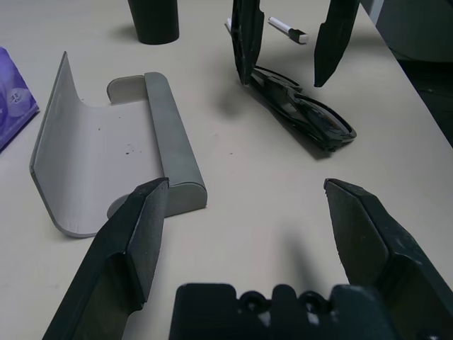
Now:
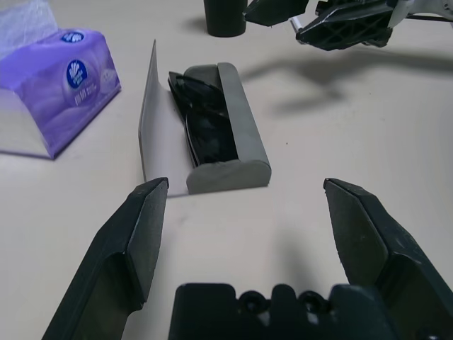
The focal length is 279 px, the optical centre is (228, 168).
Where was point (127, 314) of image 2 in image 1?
on the gripper
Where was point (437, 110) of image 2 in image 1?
[369, 106]
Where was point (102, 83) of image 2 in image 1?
[10, 105]
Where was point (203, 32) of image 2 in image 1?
[134, 40]
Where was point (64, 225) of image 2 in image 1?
out of view
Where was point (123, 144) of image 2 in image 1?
hidden
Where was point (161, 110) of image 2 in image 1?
[86, 131]
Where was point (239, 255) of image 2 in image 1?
hidden
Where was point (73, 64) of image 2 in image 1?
out of view
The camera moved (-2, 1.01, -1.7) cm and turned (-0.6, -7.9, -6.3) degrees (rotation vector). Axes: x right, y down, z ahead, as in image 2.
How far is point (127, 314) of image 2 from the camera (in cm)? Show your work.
In image 1: it moves with the camera, so can't triangulate
Depth by eye ≈ 8.4 cm
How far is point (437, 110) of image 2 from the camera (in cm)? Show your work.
In image 1: (369, 106)
Lens distortion: small
Without the rotation = (369, 106) rotated by (0.6, 7.9, 6.3) degrees = (429, 117)
Parallax in x = 429 − 437 = -8 px, too small to triangulate
Depth by eye ≈ 25.8 cm
